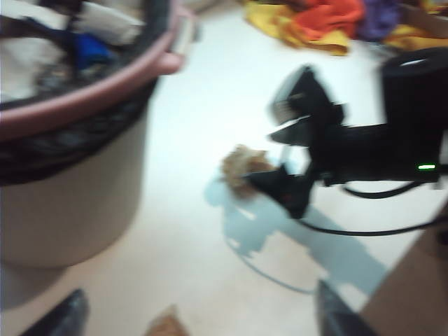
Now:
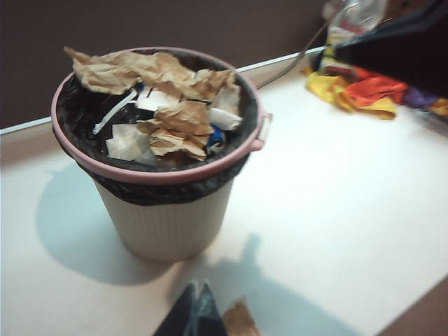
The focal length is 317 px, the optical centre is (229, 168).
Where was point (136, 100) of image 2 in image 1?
out of view
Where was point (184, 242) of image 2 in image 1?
[74, 239]
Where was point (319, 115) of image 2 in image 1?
[262, 52]
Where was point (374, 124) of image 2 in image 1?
[325, 62]
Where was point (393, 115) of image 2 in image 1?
[346, 50]
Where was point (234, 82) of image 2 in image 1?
out of view
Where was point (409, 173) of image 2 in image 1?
[369, 118]
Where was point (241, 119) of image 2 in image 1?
[141, 24]
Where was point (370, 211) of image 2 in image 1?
hidden
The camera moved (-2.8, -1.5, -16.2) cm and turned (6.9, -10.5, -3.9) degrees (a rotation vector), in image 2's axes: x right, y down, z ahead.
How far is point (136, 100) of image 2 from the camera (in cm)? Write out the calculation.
Match in image 1: out of view, so can't triangulate
Estimated depth ≈ 39.5 cm
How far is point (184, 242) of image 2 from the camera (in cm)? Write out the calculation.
Match in image 1: (74, 239)
Lens distortion: small
Corrected for the turn = (74, 239) rotated by (-6.9, 10.5, 3.9) degrees = (132, 265)
Shift in x = 132 - 184 = -52 px
Pixels from centre = 132 - 229 = -97 px
Depth = (focal length * move right - pixels from centre * move ahead) / shift = (317 * (-2.8) - (-97) * (-16.2)) / (-52) = (-887.6 - 1571.4) / (-52) = -2459 / (-52) = 47.3 cm
